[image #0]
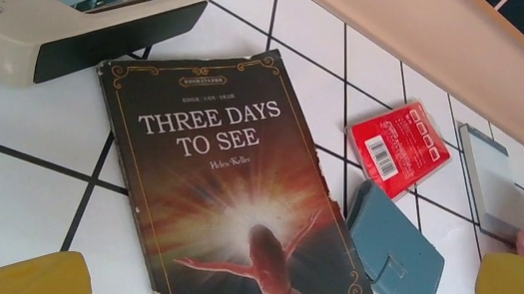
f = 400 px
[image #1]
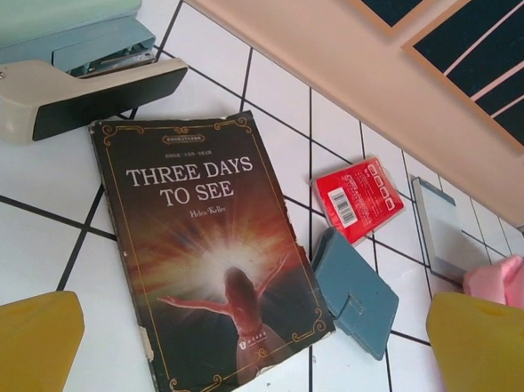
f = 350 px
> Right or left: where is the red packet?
right
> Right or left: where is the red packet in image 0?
right
